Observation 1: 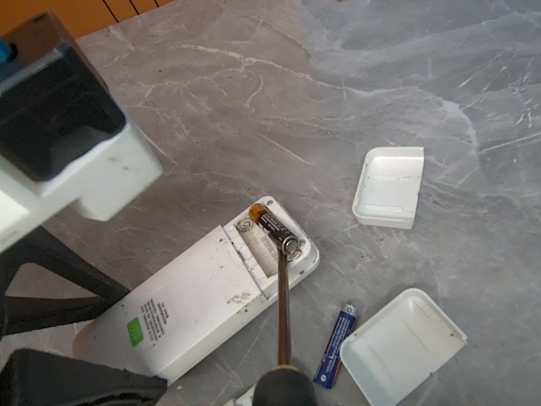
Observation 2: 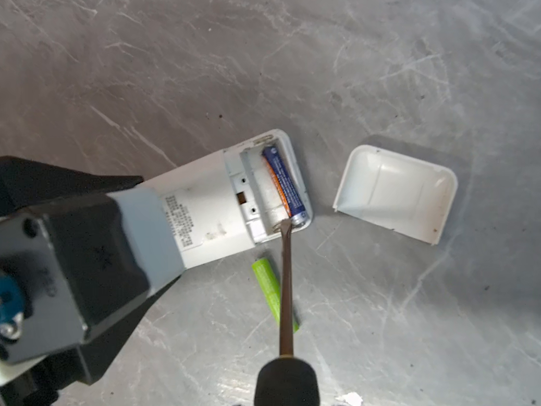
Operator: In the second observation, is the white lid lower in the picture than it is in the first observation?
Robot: no
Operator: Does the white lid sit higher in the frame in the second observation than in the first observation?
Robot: yes
